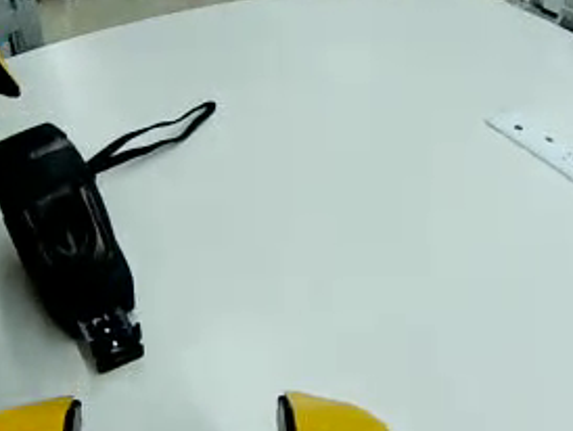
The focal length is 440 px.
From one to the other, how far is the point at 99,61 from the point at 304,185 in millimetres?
311

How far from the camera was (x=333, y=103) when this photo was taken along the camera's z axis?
0.392 meters

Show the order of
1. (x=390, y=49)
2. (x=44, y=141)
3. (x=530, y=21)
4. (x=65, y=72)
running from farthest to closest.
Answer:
1. (x=530, y=21)
2. (x=390, y=49)
3. (x=65, y=72)
4. (x=44, y=141)

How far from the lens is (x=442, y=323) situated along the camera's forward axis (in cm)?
22.4

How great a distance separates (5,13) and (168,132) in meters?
0.800

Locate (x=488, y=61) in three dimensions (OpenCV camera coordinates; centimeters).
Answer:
(27.8, -19.3, 52.1)

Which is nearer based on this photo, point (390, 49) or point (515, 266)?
point (515, 266)

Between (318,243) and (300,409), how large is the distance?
0.165 metres

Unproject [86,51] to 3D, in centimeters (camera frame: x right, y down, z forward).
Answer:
(-23.9, -20.4, 47.6)

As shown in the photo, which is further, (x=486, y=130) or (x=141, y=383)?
(x=486, y=130)

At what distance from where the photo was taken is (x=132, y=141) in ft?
1.086

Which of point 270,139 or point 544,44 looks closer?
point 270,139

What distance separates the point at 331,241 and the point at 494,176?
0.160 meters

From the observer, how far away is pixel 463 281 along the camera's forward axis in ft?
0.806

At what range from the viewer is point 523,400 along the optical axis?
7.44 inches

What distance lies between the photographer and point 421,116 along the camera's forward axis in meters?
0.387

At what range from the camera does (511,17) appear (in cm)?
74.0

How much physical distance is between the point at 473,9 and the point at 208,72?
0.604m

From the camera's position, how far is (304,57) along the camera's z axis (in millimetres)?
470

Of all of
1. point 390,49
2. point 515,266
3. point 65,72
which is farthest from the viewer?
point 390,49

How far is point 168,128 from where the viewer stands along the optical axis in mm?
347

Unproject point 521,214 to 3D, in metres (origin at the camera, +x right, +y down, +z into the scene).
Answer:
(0.175, 0.002, 0.294)

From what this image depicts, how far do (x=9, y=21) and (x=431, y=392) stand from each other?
1031 millimetres
